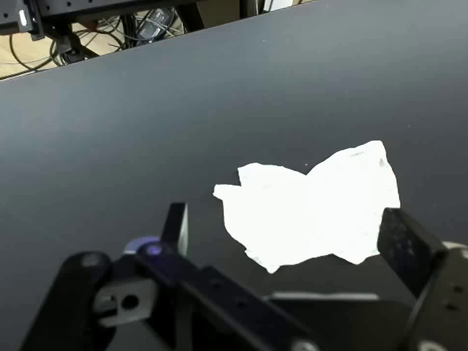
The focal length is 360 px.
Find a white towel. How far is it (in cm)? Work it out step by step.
Pixel: (313, 210)
Opposite edges: (226, 228), (399, 196)
Span in pixels = √((399 − 226)² + (228 − 196)²) = 176 px
True span ≈ 24.2 cm
Depth = focal length × true span ÷ span in pixels = 360 × 24.2 ÷ 176 = 49.5 cm
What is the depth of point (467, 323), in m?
0.078
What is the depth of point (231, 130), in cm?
49.7
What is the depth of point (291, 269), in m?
0.513
